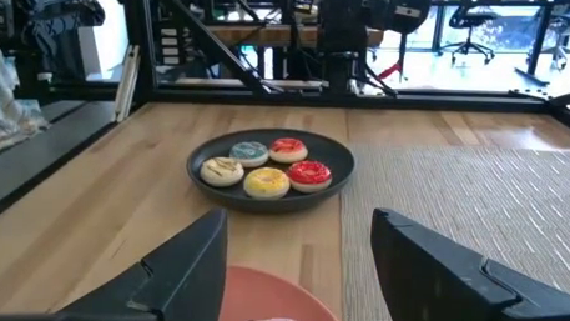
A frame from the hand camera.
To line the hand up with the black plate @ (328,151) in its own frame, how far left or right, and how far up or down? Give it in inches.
2.5 inches to the right, then 4.4 inches down
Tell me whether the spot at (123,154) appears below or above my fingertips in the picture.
above
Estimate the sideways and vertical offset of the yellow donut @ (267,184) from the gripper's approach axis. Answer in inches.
0.5 inches to the left, then 4.6 inches down
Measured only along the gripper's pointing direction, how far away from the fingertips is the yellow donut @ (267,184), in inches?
11.7 inches
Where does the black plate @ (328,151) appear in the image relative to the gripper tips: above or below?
above
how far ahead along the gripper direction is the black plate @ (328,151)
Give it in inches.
15.3 inches
